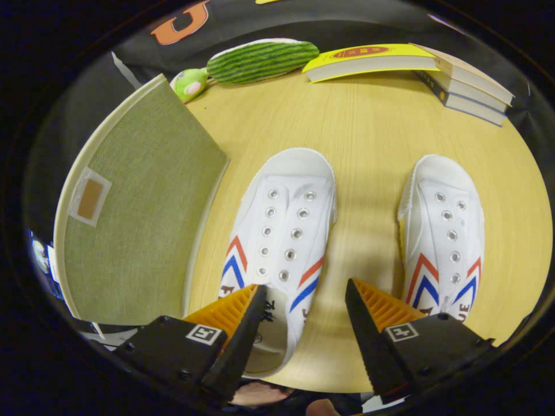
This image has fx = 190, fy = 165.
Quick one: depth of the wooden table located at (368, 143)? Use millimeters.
Around 214 mm.
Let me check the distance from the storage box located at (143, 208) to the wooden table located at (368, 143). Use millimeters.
roughly 272 mm
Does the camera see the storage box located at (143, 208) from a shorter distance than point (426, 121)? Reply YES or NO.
YES.
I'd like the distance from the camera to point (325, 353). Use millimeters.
That's 136 mm.
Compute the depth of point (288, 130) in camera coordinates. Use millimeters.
I'd estimate 263 mm.
